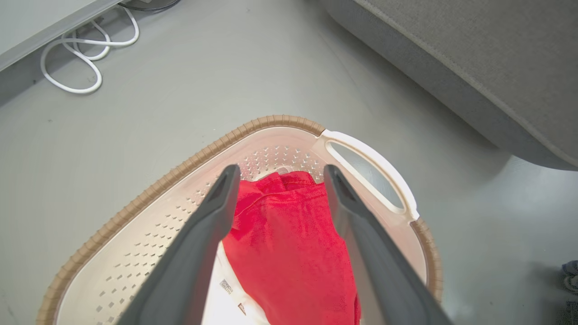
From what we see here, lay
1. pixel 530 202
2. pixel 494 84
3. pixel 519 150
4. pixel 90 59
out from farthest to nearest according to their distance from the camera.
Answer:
pixel 90 59, pixel 530 202, pixel 519 150, pixel 494 84

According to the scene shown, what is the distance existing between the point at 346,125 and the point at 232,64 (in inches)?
9.78

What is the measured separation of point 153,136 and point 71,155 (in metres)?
0.132

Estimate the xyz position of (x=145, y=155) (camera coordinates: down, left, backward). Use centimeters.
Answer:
(0.0, 23.0, -35.5)

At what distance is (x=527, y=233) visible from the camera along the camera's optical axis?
13.78 inches

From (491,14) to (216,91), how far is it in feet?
1.315

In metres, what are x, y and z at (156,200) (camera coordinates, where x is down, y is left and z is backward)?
(0.040, 0.115, -0.193)

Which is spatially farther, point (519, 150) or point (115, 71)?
point (115, 71)

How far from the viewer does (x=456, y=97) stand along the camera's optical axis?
0.338 m

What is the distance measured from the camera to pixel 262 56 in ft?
1.457

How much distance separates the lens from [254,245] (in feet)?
0.811

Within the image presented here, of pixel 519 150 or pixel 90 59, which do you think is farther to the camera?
pixel 90 59

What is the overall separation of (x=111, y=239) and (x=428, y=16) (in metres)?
0.430

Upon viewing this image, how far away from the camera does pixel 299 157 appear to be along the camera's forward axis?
0.260 metres

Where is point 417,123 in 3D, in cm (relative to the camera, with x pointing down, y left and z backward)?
(-6.0, -24.2, -41.3)

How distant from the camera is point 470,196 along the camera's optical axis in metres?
0.367

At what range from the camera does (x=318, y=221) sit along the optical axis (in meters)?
0.233

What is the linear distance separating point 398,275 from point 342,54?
48.2 centimetres

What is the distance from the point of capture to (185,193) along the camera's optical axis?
220 millimetres

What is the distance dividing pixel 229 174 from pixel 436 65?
36.1 centimetres

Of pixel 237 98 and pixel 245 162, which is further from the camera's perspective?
pixel 237 98

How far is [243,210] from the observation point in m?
0.252

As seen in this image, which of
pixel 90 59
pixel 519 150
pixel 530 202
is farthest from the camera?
pixel 90 59
